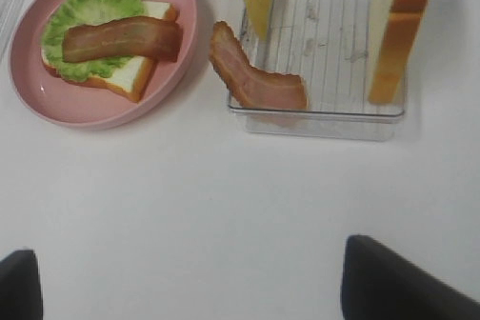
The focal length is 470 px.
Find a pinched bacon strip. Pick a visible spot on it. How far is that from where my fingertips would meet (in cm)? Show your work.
Where the fingertips would meet: at (183, 275), depth ≈ 12.0 cm
Pinched bacon strip: at (141, 35), depth ≈ 45.7 cm
Forward = object depth − fingertip depth = 45.7 − 12.0 = 33.7 cm
Right of the fingertips ≈ -4.0 cm
Down from the fingertips ≈ -14.2 cm
Straight-line distance = √(forward² + right² + down²) = √(33.7² + (-4.0)² + (-14.2)²) = 36.8 cm
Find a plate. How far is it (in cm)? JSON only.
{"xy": [59, 102], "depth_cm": 48.6}
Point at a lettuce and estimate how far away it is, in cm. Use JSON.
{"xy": [105, 3], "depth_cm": 49.8}
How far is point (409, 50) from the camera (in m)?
0.331
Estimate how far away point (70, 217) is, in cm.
43.5
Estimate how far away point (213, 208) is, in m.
0.402
